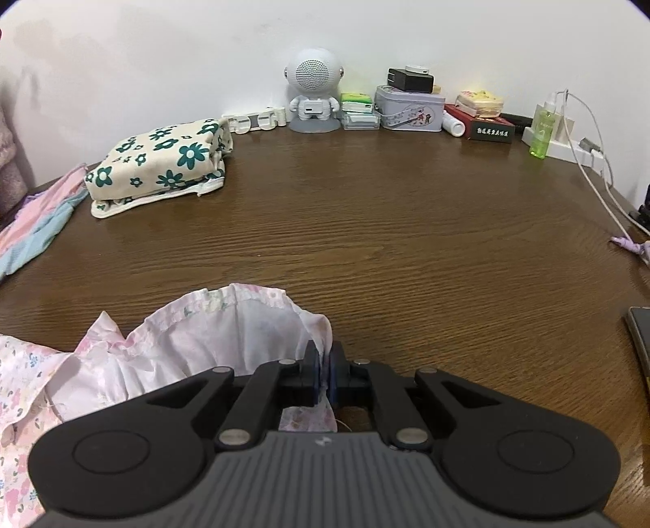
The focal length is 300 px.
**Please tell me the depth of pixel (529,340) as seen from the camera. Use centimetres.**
Maybe 16.9 cm.

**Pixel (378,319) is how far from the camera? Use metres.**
It's 0.188 m away.

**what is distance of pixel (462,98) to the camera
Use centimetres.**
Approximately 43.8 cm.

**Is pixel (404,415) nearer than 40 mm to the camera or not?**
no

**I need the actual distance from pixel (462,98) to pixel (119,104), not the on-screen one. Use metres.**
Roughly 0.617 m in a straight line.

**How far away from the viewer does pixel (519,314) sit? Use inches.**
7.3 in from the camera.

